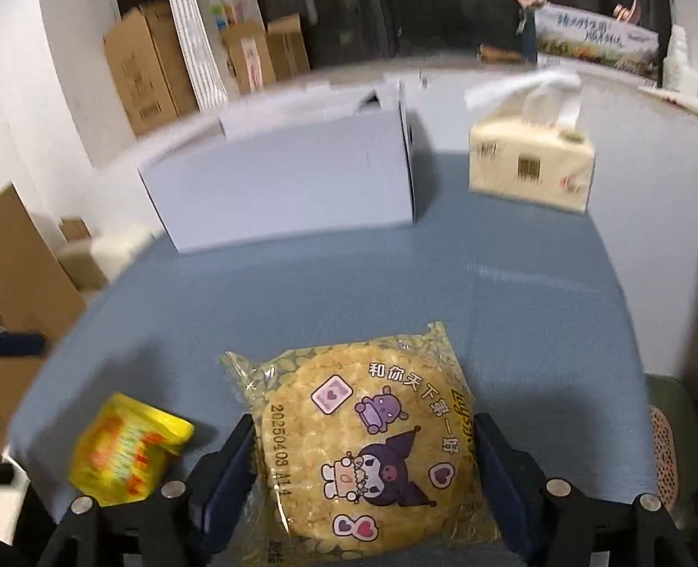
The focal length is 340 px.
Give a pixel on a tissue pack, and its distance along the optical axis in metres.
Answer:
(534, 165), 0.296 metres

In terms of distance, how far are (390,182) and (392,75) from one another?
10.08 inches

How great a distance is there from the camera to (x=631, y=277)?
1.538 feet

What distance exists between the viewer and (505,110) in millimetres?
301

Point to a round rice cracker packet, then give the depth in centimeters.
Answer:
(370,452), 8.4 centimeters

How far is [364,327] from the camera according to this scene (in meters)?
0.23

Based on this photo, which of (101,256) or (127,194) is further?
(101,256)

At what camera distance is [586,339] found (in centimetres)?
18.3

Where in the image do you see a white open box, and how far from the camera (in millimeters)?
(286, 174), 309 millimeters

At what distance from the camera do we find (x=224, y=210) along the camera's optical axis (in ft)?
1.13

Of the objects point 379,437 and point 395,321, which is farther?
point 395,321

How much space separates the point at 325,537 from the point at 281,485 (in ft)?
0.06

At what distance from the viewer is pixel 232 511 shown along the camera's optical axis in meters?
0.07

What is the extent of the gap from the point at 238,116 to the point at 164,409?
17.05 inches

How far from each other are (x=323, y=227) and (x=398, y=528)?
29.8 centimetres

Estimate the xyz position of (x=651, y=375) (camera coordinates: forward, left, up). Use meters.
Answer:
(0.568, -0.735, -0.193)

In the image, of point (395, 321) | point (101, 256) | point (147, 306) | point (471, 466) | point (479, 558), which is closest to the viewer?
point (471, 466)

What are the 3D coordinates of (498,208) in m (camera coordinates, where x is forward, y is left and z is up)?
(0.322, -0.150, 0.080)

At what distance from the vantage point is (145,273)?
37.1 cm

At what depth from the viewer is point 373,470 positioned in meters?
0.08
